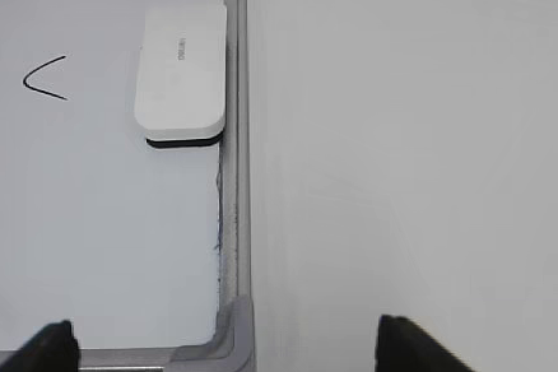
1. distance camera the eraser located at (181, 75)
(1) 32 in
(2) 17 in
2
